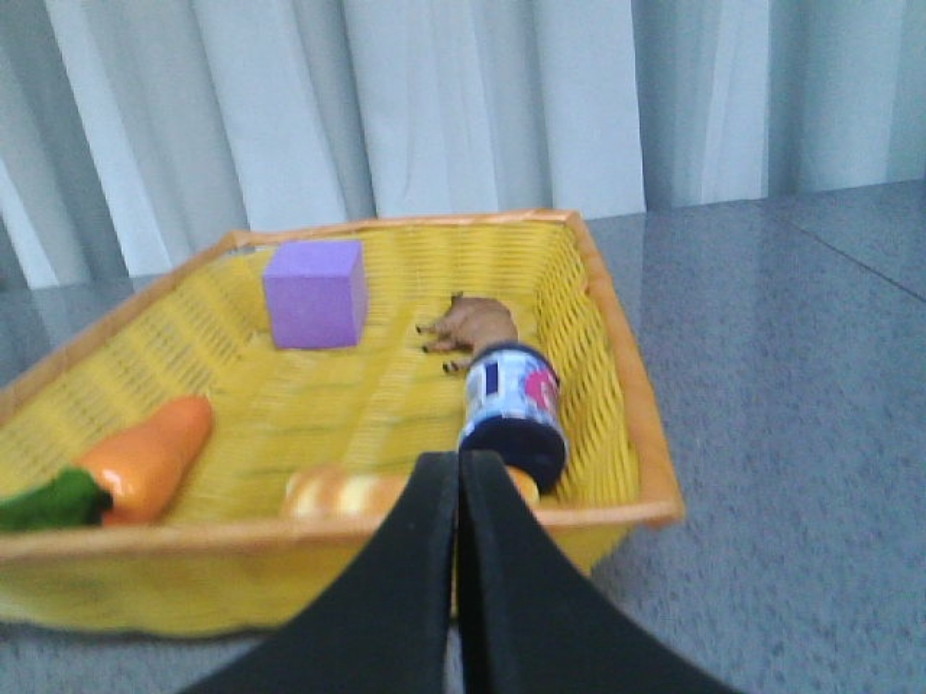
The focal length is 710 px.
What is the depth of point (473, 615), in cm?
8.3
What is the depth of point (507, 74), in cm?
68.8
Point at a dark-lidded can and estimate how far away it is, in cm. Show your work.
Pixel: (512, 383)
Edge pixels: (467, 409), (557, 420)
Apparent size = sqrt((557 - 467)**2 + (420 - 409)**2) = 91 px
Actual size ~ 4.1 cm
Distance = focal length * actual size / apparent size = 710 * 4.1 / 91 = 32.0 cm
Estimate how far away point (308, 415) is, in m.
0.421
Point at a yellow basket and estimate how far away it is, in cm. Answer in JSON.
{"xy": [226, 564], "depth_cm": 22.5}
